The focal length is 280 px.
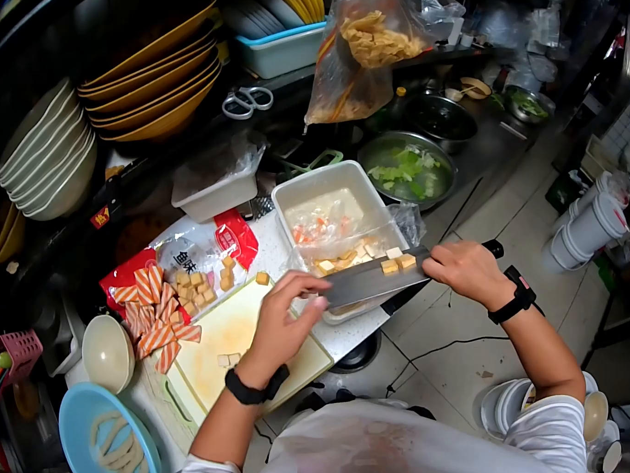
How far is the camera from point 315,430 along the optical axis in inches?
13.75

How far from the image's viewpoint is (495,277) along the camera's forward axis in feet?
1.095

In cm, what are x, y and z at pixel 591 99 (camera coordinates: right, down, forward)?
(263.2, -146.4, 151.9)

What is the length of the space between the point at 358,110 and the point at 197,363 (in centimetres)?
68.3

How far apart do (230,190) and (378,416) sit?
51.7 centimetres

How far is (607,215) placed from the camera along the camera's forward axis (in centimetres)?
90.2

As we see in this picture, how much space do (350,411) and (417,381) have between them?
101.8 cm

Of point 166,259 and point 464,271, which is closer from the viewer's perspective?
point 464,271

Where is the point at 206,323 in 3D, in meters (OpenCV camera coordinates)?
(-0.256, 0.195, 0.601)

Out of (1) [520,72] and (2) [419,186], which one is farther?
(1) [520,72]

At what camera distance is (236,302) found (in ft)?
2.030

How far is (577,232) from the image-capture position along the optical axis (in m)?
1.188

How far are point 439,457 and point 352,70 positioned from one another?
0.656 meters

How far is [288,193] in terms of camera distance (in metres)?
0.581

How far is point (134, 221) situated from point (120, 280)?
5.91 inches

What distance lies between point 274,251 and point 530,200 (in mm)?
2003

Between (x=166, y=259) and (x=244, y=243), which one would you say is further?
(x=244, y=243)

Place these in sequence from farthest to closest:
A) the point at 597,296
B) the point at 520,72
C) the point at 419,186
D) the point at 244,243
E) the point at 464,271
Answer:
the point at 597,296
the point at 520,72
the point at 419,186
the point at 244,243
the point at 464,271

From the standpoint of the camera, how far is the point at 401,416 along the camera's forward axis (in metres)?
0.327

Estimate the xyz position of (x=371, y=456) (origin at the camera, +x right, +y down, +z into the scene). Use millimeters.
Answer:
(54, 244, 242)

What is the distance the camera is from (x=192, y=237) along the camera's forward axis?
64.6 centimetres

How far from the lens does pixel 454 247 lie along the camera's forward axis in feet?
1.188

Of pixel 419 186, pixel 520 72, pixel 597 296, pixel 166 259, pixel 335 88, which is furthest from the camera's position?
pixel 597 296
